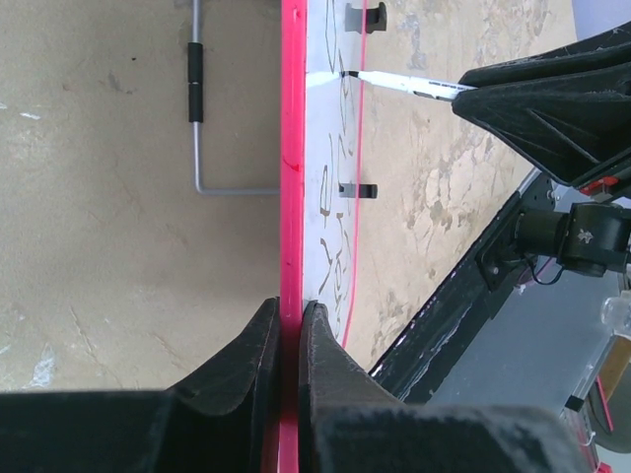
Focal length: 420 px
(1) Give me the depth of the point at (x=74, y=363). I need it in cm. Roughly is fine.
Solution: roughly 28 centimetres
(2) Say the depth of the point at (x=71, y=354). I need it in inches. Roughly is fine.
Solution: roughly 11 inches
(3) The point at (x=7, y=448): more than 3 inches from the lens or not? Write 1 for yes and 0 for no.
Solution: 0
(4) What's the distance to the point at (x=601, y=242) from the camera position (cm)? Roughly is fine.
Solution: roughly 48 centimetres
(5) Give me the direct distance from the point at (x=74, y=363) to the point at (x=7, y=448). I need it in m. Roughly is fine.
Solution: roughly 0.30 metres
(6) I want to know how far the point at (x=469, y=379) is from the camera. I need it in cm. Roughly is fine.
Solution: roughly 59 centimetres
